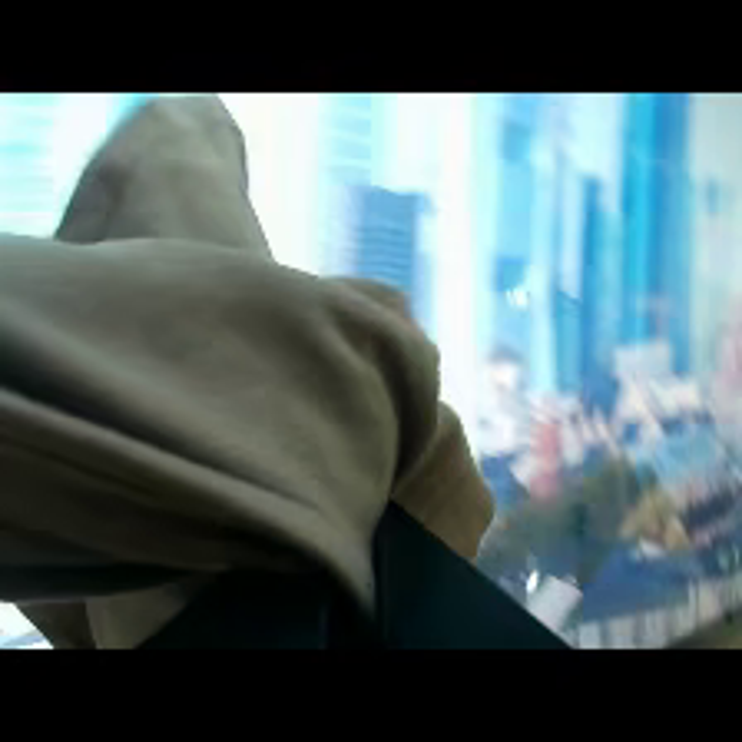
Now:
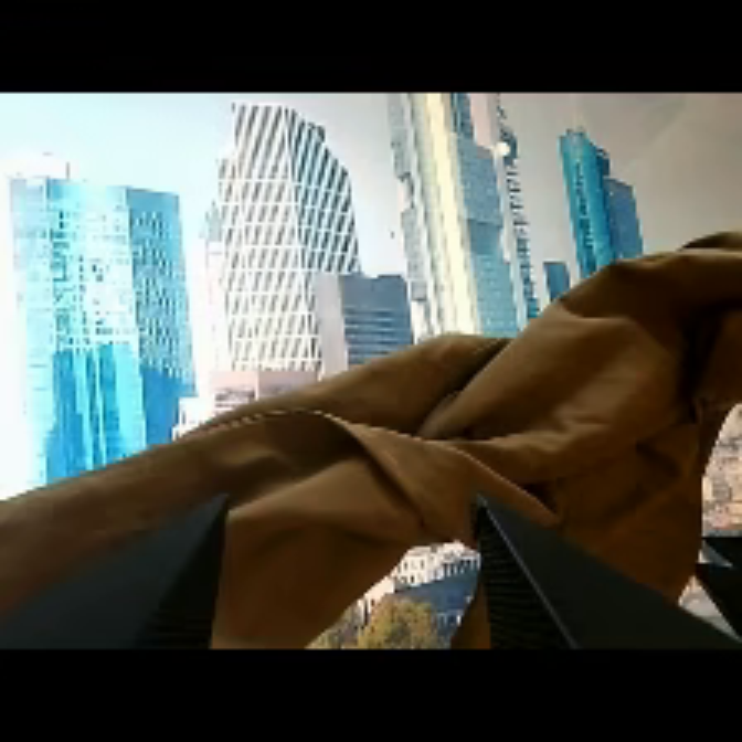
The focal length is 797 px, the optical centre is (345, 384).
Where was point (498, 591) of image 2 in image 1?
on the gripper
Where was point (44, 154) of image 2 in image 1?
out of view
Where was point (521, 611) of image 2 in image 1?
on the gripper
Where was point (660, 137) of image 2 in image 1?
out of view
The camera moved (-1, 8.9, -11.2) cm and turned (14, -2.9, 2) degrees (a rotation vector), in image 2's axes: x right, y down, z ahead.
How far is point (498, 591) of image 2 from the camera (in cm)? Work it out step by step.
Same point in image 1: it moves with the camera, so can't triangulate
Depth by eye ≈ 12.0 cm
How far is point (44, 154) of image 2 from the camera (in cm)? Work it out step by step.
Same point in image 1: out of view, so can't triangulate
Depth by eye ≈ 40.3 cm
